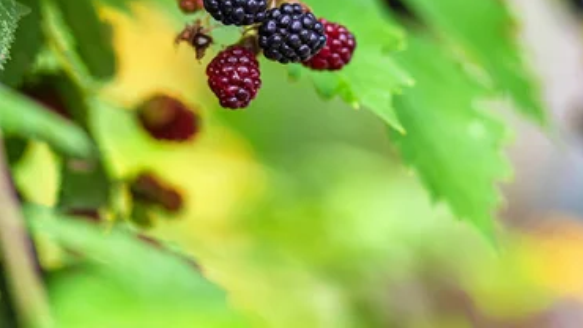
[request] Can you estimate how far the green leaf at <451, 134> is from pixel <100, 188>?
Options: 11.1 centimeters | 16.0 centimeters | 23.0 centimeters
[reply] 11.1 centimeters
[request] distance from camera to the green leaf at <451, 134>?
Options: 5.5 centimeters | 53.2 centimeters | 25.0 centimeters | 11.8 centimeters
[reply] 53.2 centimeters
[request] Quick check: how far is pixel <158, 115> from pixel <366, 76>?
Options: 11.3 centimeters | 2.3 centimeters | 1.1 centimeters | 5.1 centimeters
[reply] 11.3 centimeters
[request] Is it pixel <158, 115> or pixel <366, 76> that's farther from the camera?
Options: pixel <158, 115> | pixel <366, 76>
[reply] pixel <158, 115>
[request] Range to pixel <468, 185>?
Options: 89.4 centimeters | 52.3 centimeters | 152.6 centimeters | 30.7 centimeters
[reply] 52.3 centimeters
